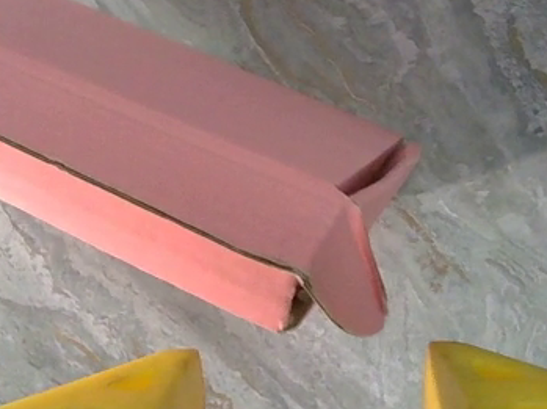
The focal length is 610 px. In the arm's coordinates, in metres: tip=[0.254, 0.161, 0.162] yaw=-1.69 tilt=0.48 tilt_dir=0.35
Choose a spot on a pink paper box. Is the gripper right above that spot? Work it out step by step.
Pink paper box: pixel (196, 170)
Going straight down, the gripper lands at: (400, 225)
Offset right in the image: about -0.022 m
Offset up in the image: about 0.031 m
Image right, in the arm's axes = (cos(yaw), sin(yaw)) = (cos(-1.69), sin(-1.69)) = (-0.119, -0.993)
Image up, in the arm's axes = (-sin(yaw), cos(yaw)) = (0.993, -0.119)
Move = offset right * image right + offset up * image up = -0.022 * (-0.119, -0.993) + 0.031 * (0.993, -0.119) = (0.033, 0.018) m
Goal = tip + move = (0.254, 0.161) + (0.033, 0.018) = (0.287, 0.179) m
Distance to move = sqrt(0.033^2 + 0.018^2) = 0.038 m
Lined up (within 0.02 m)? 0.038 >= 0.02, so no
